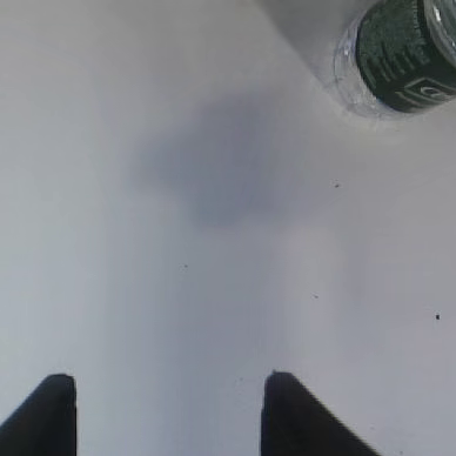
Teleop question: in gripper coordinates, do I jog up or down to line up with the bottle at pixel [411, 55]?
Up
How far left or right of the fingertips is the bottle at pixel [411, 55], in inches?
Right 4.1 in
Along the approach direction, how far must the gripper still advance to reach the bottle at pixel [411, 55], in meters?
0.163 m
